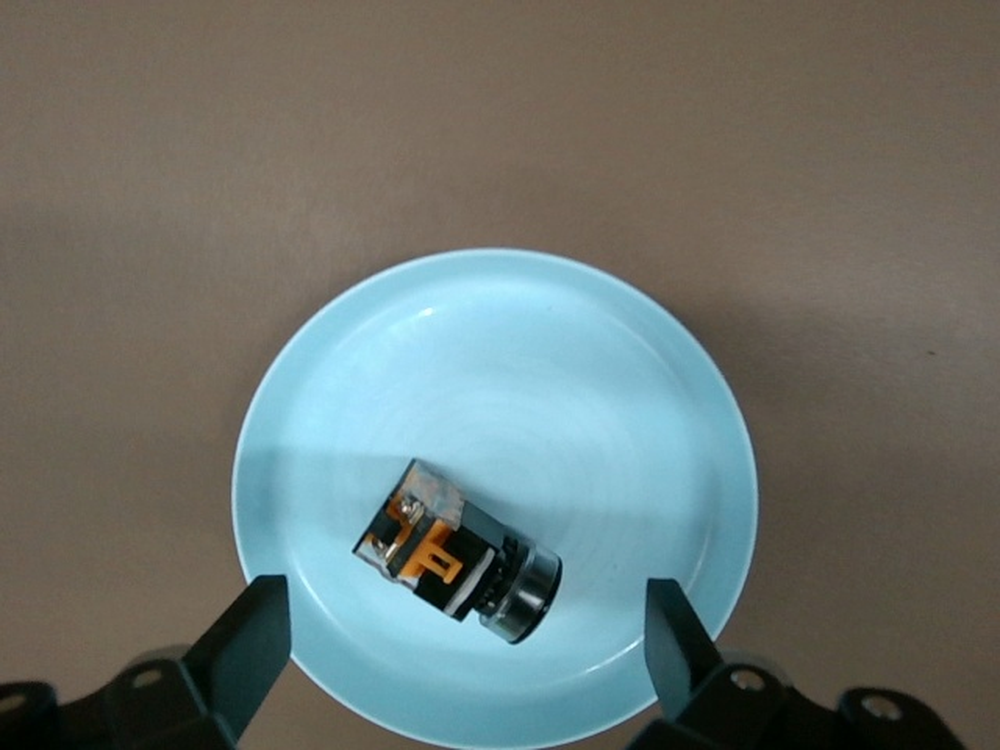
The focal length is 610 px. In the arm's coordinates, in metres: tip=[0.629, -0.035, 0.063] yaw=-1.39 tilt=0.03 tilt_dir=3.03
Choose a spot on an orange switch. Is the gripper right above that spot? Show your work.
Orange switch: pixel (455, 550)
Going straight down, the gripper lands at: (474, 558)
Offset right in the picture ≈ -0.007 m
Offset up in the picture ≈ 0.003 m
Picture right, in the arm's axes = (cos(yaw), sin(yaw)) = (cos(-1.39), sin(-1.39)) = (0.180, -0.984)
Picture up, in the arm's axes = (-sin(yaw), cos(yaw)) = (0.984, 0.180)
Move = offset right × picture right + offset up × picture up = -0.007 × (0.180, -0.984) + 0.003 × (0.984, 0.180) = (0.002, 0.007) m
Goal = tip + move = (0.629, -0.035) + (0.002, 0.007) = (0.631, -0.028) m
Length of the move = √(0.002² + 0.007²) = 0.007 m
Lined up (within 0.02 m)? 0.007 < 0.02, so yes
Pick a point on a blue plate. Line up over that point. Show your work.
Blue plate: pixel (492, 391)
Going straight down, the gripper lands at: (474, 558)
Offset right in the picture ≈ 0.006 m
Offset up in the picture ≈ 0.052 m
Picture right, in the arm's axes = (cos(yaw), sin(yaw)) = (cos(-1.39), sin(-1.39)) = (0.180, -0.984)
Picture up, in the arm's axes = (-sin(yaw), cos(yaw)) = (0.984, 0.180)
Move = offset right × picture right + offset up × picture up = 0.006 × (0.180, -0.984) + 0.052 × (0.984, 0.180) = (0.052, 0.003) m
Goal = tip + move = (0.629, -0.035) + (0.052, 0.003) = (0.681, -0.032) m
Length of the move = √(0.052² + 0.003²) = 0.052 m
Lined up before moving (within 0.02 m)? 0.052 ≥ 0.02, so no
